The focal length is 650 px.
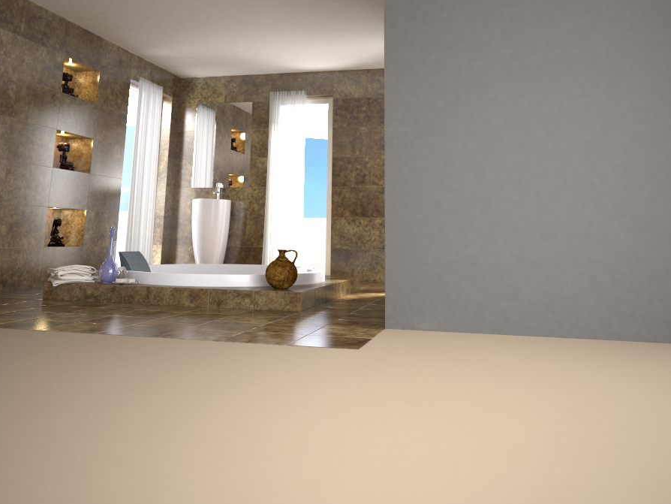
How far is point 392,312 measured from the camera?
3.78m

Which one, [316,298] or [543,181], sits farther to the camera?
[316,298]

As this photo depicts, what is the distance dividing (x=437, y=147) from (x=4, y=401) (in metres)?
2.48

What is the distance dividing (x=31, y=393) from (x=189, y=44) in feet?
17.3

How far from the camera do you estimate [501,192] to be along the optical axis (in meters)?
3.62

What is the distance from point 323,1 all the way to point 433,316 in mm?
3016

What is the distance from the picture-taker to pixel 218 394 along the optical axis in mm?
2201

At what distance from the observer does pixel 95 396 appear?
215 cm

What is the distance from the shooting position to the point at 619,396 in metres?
2.29

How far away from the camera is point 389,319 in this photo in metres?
3.78

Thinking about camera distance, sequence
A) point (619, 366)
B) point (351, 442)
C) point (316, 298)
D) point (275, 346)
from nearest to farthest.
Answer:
point (351, 442), point (619, 366), point (275, 346), point (316, 298)

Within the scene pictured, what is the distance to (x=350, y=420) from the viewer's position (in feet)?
6.37

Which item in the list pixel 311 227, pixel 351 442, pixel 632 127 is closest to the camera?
pixel 351 442

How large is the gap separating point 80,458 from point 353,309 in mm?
3196

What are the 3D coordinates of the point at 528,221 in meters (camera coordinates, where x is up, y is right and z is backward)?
(0.16, 1.05, -3.59)

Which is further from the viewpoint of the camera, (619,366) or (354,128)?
(354,128)

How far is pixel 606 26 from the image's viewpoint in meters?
3.46

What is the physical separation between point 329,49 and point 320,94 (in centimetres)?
100

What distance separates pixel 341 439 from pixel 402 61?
8.31 ft

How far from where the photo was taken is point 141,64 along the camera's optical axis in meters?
7.27

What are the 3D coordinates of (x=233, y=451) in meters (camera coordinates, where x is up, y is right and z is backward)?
(-0.45, -0.24, -1.65)

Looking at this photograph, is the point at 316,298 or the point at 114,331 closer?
the point at 114,331

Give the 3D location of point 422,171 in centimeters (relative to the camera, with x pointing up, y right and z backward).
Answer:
(45, 50, -372)
